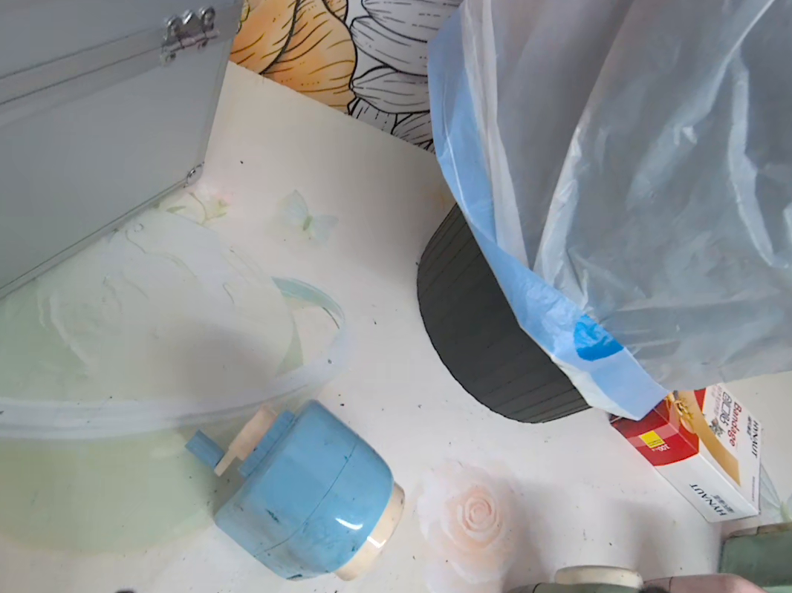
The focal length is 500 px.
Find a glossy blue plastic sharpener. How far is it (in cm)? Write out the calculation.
Position in the image: (313, 512)
Edge pixels: (237, 437), (377, 556)
Size in the image = √((377 − 237)² + (556 − 437)²) = 184 px
Actual size ≈ 7.9 cm
Distance = focal length × actual size / size in the image = 500 × 7.9 / 184 = 21.5 cm
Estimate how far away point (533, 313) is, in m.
0.258
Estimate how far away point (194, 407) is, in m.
0.286
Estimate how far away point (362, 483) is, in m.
0.224
